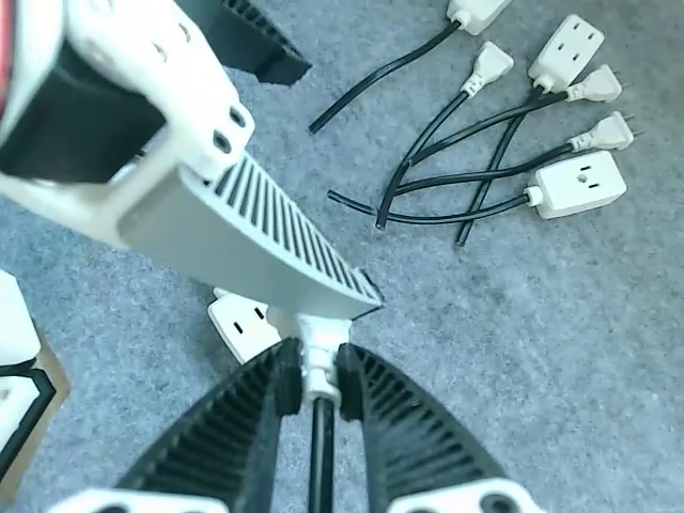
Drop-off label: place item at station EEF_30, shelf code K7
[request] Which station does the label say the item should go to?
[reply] Station EEF_30
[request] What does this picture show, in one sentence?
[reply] It shows robot grippers working with a white outlet block on a black cord, above a grey surface scattered with cut cords, plugs and other outlet blocks.
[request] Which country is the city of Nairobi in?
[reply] Kenya
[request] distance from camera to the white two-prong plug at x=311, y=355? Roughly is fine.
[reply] Roughly 123 mm.
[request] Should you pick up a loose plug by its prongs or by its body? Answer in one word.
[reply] Body
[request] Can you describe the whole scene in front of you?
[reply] My dark ribbed gripper fingers are closed around the white neck of an outlet block with a black cord, while another grey and white ribbed gripper reaches in from the upper left. On the mottled grey surface beyond, several white plugs and outlet blocks lie with short black cords attached. Part of a cardboard-coloured item with white pieces shows at the left edge.
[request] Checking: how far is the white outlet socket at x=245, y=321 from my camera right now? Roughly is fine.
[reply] Approximately 233 mm.
